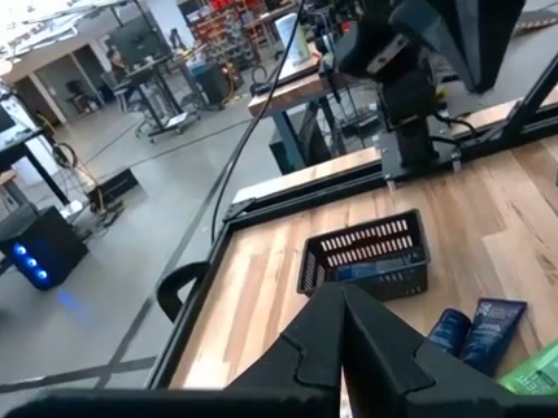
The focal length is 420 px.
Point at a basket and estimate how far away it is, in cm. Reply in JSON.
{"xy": [382, 244], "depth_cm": 56.3}
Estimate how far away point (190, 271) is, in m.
0.682
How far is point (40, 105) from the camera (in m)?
5.278
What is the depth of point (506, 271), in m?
0.465
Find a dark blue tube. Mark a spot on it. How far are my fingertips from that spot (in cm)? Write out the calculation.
Where the fingertips would meet: at (339, 311), depth ≈ 11.0 cm
Dark blue tube: at (448, 332), depth ≈ 39.7 cm
Ahead = object depth − fingertip depth = 39.7 − 11.0 = 28.7 cm
Right of the fingertips ≈ 13.0 cm
Down from the fingertips ≈ 7.1 cm
Straight-line distance = √(ahead² + right² + down²) = √(28.7² + 13.0² + 7.1²) = 32.3 cm
